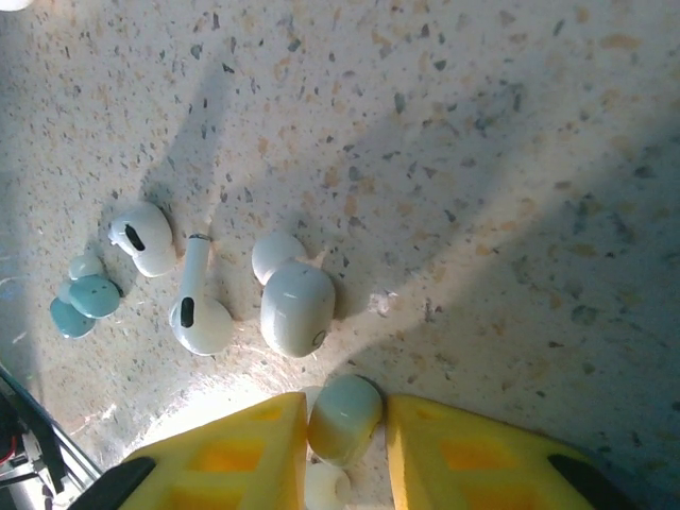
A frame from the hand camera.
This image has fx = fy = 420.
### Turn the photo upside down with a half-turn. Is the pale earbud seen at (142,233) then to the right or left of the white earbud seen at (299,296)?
right

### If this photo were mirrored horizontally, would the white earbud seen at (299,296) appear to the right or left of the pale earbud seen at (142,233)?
left

